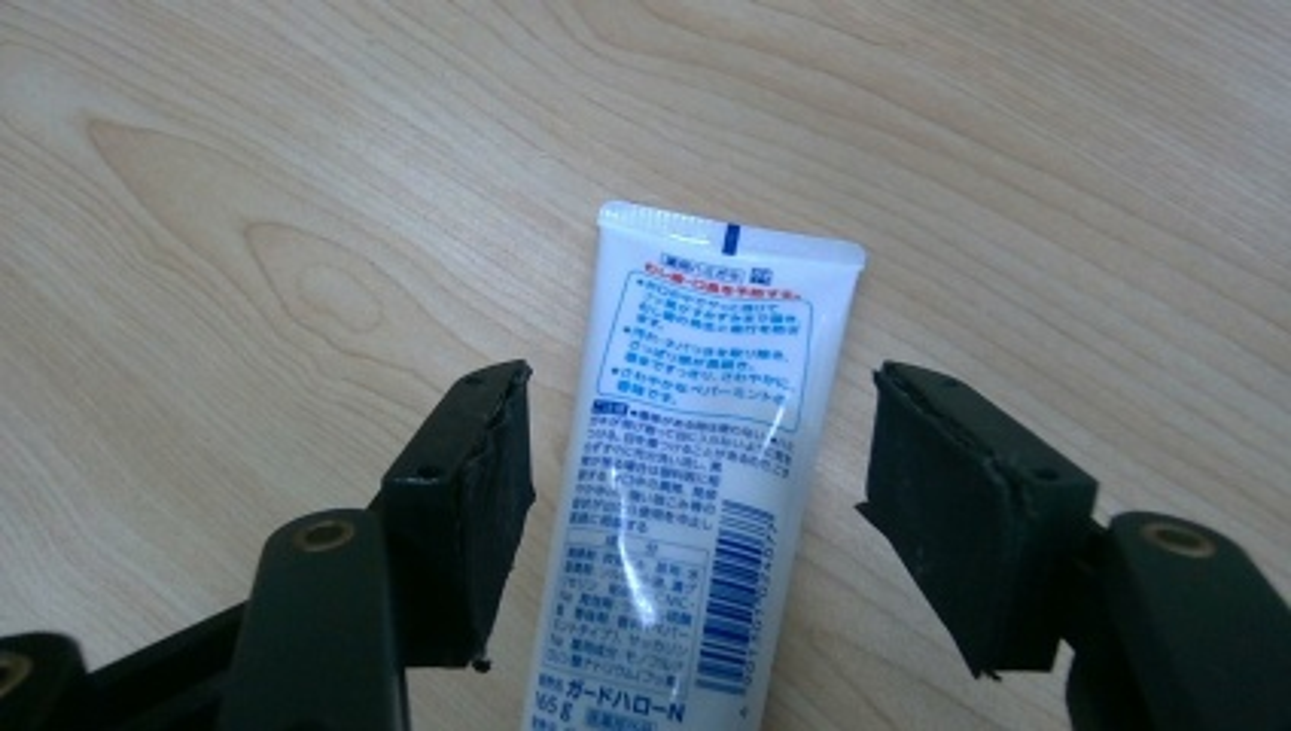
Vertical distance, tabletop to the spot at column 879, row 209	0.0 centimetres.
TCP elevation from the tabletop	3.8 centimetres.
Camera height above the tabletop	15.0 centimetres.
